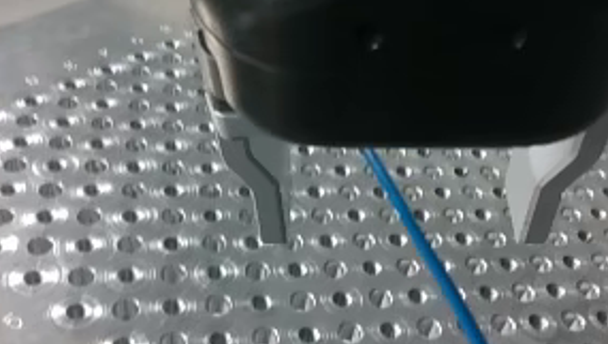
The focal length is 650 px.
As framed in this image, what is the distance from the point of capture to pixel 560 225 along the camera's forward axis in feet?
0.892

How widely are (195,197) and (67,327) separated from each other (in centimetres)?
7.1

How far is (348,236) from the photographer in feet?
0.819

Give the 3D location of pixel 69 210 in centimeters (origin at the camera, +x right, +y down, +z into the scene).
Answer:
(-8.4, 1.4, 24.0)

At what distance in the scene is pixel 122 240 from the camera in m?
0.232

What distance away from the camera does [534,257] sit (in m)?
0.255

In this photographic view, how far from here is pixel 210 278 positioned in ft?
0.736

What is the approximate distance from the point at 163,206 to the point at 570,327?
15.8 cm

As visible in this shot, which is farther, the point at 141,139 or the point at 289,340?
the point at 141,139

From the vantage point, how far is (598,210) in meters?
0.285

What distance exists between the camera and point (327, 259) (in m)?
0.238

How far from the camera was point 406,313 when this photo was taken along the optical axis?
0.733ft

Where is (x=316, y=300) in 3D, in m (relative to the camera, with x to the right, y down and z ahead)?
(0.004, 0.044, 0.222)

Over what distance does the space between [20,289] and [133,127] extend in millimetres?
96

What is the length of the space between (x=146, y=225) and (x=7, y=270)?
1.82 inches

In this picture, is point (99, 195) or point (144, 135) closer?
point (99, 195)

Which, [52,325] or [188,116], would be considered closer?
[52,325]
